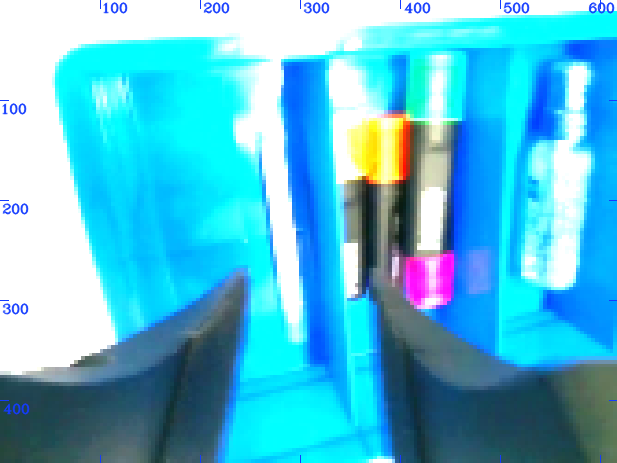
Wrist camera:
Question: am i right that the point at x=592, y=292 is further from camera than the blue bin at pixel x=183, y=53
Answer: Yes.

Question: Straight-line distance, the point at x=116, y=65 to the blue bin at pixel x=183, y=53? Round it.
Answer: 2 centimeters.

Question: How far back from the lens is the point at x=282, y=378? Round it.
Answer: 28 centimeters.

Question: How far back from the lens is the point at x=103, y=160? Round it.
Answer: 15 centimeters.

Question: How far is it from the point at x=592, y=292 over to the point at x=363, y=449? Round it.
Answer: 17 centimeters.

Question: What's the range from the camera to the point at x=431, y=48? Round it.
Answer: 16 centimeters.

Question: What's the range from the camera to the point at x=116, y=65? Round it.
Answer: 14 centimeters.

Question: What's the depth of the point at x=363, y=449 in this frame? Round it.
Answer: 22 centimeters.

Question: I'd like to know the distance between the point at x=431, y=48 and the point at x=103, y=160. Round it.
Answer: 12 centimeters.

